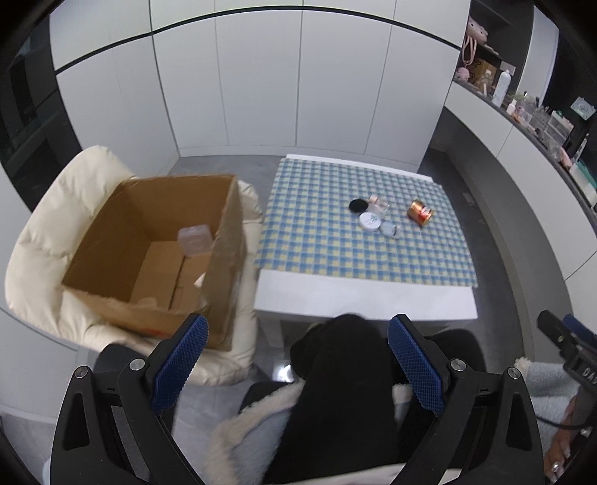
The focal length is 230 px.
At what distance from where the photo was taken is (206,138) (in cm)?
136.5

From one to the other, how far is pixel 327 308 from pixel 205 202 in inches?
13.08

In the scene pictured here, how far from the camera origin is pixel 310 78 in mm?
1002

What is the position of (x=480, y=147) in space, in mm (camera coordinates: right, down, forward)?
(1480, -854, 1272)

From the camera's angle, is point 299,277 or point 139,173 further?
point 139,173

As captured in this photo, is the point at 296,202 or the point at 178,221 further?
the point at 296,202

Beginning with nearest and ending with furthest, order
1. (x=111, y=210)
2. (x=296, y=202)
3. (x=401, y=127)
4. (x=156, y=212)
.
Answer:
(x=111, y=210) → (x=156, y=212) → (x=296, y=202) → (x=401, y=127)

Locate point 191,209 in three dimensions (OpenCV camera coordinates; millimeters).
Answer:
(-234, -96, 466)

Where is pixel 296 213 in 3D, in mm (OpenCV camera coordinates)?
(-2, -100, 576)

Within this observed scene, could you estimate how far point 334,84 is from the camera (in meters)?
1.02

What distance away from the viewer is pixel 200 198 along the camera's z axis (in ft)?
1.44

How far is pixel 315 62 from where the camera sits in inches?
36.20

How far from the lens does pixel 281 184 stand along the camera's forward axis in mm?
638

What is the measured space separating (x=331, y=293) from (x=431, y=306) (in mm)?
239

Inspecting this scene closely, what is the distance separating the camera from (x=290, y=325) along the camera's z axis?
1.657 ft

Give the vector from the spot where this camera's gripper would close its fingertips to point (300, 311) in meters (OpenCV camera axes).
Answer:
(0.006, 0.079, 0.307)

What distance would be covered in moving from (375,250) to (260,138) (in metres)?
1.21

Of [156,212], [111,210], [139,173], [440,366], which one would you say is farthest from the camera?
[139,173]

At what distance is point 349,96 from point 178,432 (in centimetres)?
181.4

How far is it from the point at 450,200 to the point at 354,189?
1.19 m

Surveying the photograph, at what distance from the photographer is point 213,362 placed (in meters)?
0.33

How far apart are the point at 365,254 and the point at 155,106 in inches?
58.30

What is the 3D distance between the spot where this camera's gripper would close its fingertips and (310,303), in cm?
32.4

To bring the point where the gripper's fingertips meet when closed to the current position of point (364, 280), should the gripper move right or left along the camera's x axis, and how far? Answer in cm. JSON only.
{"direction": "right", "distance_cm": 14.5}

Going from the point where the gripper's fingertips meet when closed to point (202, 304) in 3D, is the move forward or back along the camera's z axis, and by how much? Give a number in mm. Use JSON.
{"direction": "forward", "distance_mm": 137}

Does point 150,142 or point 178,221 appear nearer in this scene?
point 178,221

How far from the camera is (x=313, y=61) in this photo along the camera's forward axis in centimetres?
91.4
